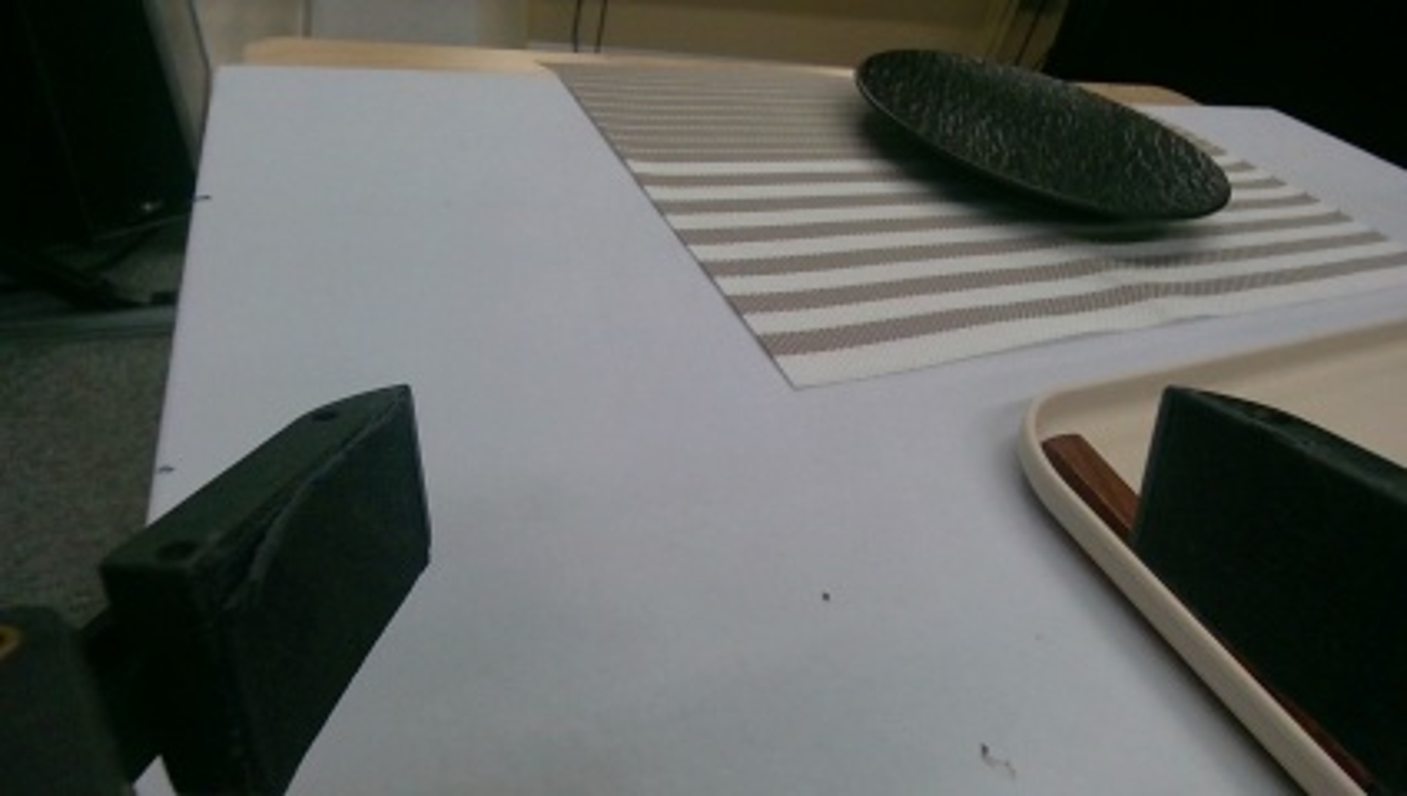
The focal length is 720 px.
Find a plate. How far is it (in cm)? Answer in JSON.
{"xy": [1040, 107], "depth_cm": 45.2}
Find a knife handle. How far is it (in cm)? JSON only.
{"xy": [1090, 475], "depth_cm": 19.8}
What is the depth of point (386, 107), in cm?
31.8
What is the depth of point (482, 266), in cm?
24.4
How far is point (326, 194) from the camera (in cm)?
26.0
